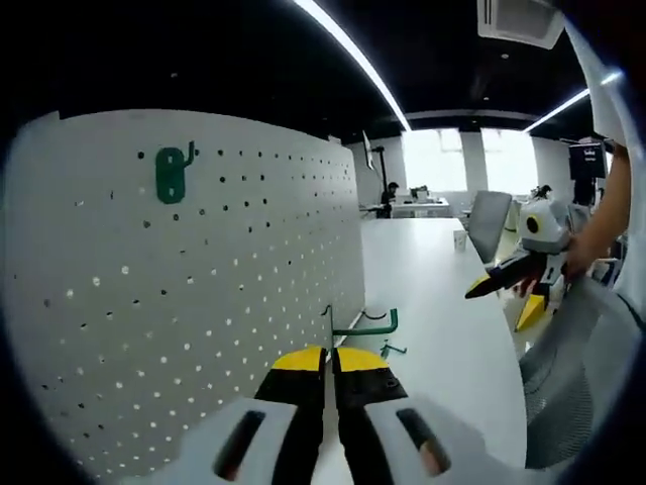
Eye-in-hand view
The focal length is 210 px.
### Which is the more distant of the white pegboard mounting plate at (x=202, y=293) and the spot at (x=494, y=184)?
The spot at (x=494, y=184), by depth.

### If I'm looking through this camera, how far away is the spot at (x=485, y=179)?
It's 427.6 cm away.

